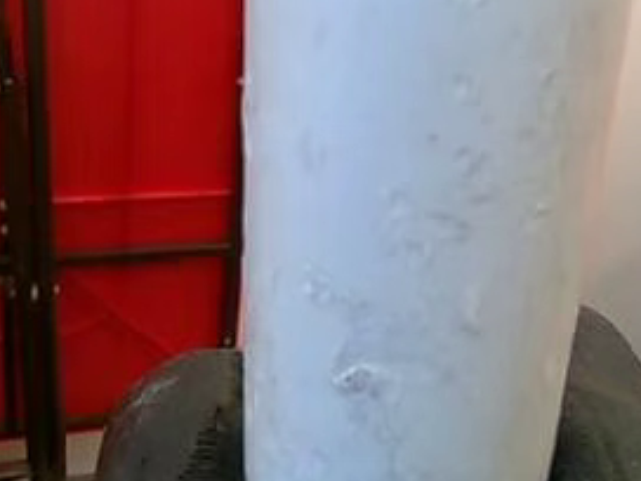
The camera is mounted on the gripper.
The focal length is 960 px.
the pale pole at (444, 126) → the surface at (401, 446) length:
0.8 inches
farther of the surface at (38, 215) and the pale pole at (444, 126):
the surface at (38, 215)
depth to the surface at (401, 446):
2.5 inches
straight-line distance the surface at (547, 366) to the surface at (38, 215):
35.6 inches
the surface at (547, 366) range from camera:
2.5 inches
the surface at (545, 300) camera distance:
2.4 inches
